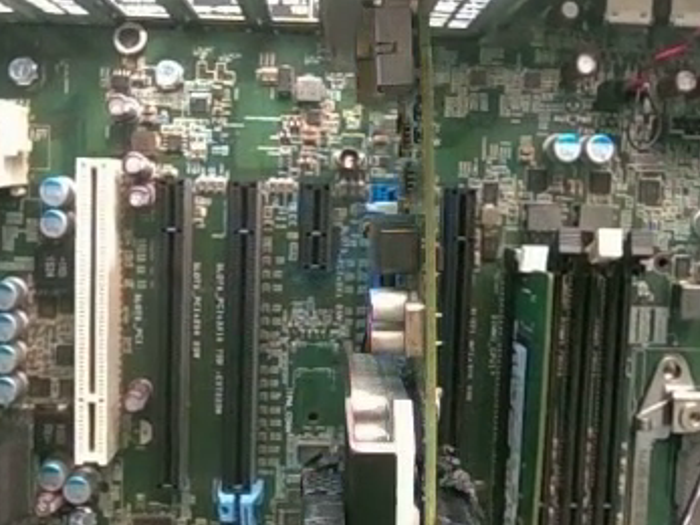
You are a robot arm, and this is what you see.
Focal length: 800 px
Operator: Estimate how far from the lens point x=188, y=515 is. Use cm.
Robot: 23.8
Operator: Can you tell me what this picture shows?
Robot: It shows a close view of the inside of a computer, with a green circuit board full of slots and small components and a card standing upright in one of them.
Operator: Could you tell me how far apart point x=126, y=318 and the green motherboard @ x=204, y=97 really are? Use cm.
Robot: 6.8
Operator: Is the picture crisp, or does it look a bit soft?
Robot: A bit soft and blurry
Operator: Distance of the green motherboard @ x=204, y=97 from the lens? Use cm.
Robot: 22.7
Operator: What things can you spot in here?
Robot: Circuit board, expansion slots, capacitors, memory slots, an upright card
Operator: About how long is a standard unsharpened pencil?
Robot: A standard unsharpened pencil is about 19 centimetres long.
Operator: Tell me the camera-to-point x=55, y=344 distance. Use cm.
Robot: 23.2
